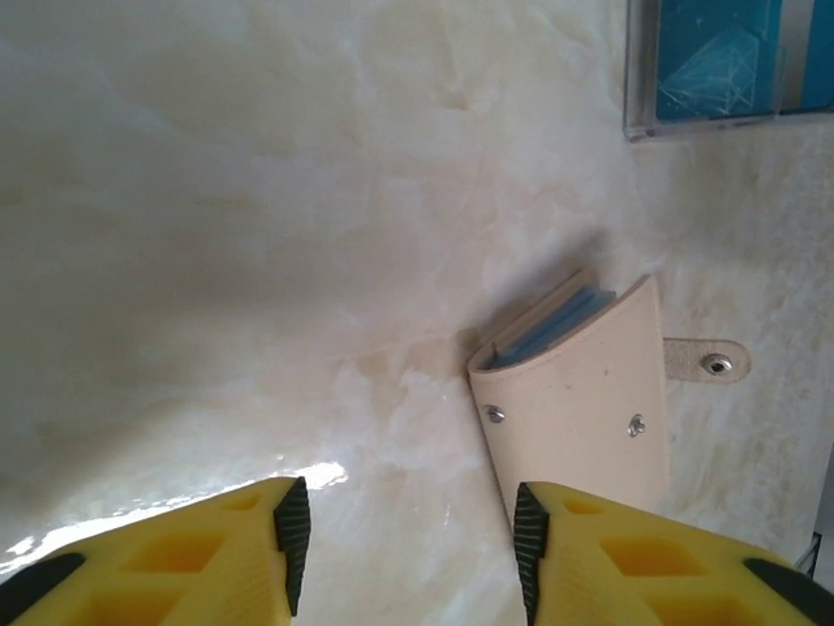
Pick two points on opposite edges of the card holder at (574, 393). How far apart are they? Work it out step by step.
Real size ≈ 9.1 cm
Edges: (504, 509), (659, 310)
Size in the image = √((659 − 504)² + (509 − 310)²) = 252 px
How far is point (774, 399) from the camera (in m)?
0.393
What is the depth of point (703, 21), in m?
0.177
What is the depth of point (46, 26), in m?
0.085
